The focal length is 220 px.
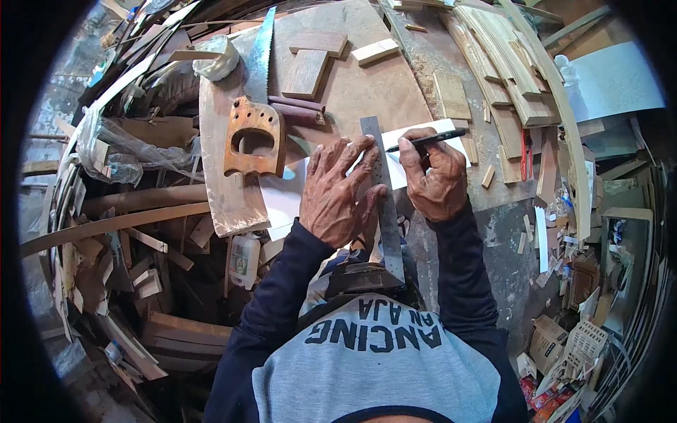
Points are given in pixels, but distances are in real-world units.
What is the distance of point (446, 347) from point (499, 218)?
1387 millimetres

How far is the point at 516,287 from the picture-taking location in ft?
4.135

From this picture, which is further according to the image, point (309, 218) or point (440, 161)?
point (309, 218)

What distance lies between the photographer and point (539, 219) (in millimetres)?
1167

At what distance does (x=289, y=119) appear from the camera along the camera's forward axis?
1.008ft

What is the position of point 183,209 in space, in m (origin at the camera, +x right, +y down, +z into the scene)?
(-0.918, -0.053, 0.933)

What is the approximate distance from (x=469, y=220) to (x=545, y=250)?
172.6 cm

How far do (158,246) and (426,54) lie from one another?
3.340ft

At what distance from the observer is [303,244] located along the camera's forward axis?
24.6cm

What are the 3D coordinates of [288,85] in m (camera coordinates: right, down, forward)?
(-0.099, -0.211, 0.285)

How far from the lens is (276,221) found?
299 mm

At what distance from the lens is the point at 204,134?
312 millimetres

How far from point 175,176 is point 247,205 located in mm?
1130

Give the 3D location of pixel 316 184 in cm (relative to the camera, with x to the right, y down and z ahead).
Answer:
(-4.2, -4.2, 26.0)

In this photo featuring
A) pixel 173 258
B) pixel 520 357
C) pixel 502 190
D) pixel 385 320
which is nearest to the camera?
pixel 385 320

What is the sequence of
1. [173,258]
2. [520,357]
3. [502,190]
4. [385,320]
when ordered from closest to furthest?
[385,320], [502,190], [173,258], [520,357]

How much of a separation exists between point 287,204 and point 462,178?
0.229 meters

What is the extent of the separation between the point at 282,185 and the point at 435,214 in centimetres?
20.6

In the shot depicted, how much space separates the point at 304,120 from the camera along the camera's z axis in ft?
0.965

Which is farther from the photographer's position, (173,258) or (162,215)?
(173,258)

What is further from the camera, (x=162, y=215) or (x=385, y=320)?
(x=162, y=215)

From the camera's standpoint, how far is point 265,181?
296 mm

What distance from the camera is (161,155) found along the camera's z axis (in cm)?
68.8
